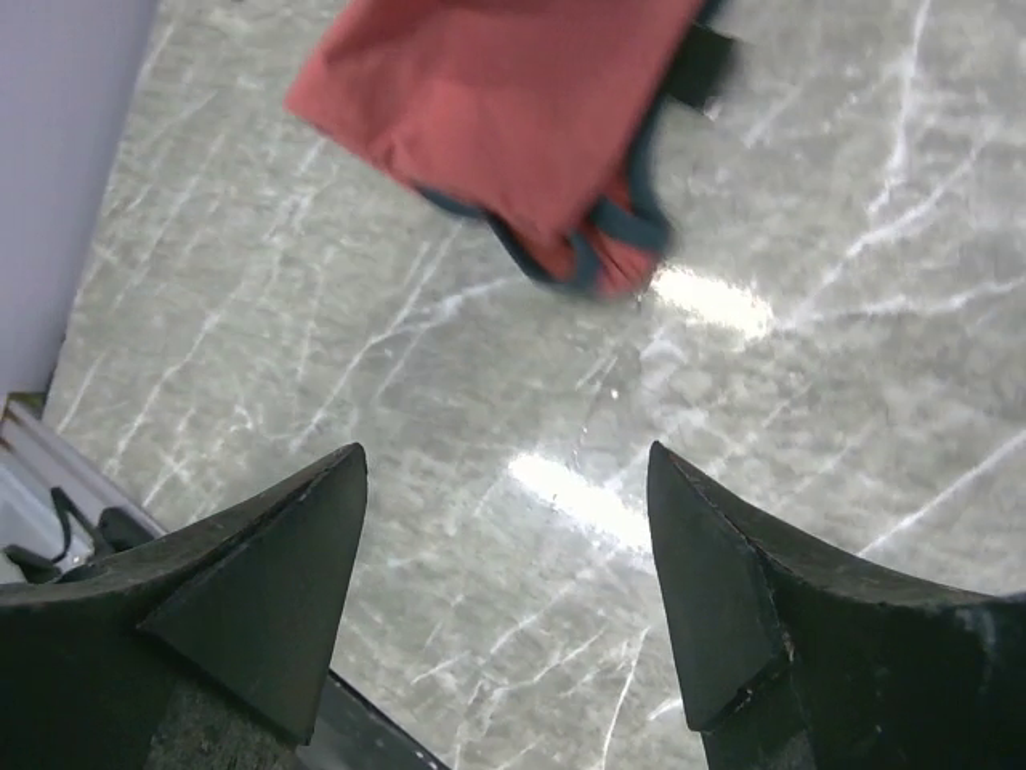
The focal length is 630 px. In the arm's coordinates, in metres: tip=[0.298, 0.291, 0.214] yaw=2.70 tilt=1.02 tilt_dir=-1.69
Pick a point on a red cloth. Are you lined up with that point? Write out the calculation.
Red cloth: pixel (507, 105)
Spot straight below the gripper: (695, 439)
Offset right in the picture ~ -0.093 m
Offset up in the picture ~ 0.185 m
Picture right, in the arm's axes = (cos(yaw), sin(yaw)) = (cos(2.70), sin(2.70)) = (-0.904, 0.427)
Picture up, in the arm's axes = (-sin(yaw), cos(yaw)) = (-0.427, -0.904)
Move = offset right * picture right + offset up * picture up = -0.093 * (-0.904, 0.427) + 0.185 * (-0.427, -0.904) = (0.005, -0.207) m
Target = tip + move = (0.298, 0.291) + (0.005, -0.207) = (0.303, 0.084) m
Length of the move = sqrt(0.005**2 + (-0.207)**2) = 0.207 m
Lined up (within 0.02 m)? 0.207 >= 0.02, so no
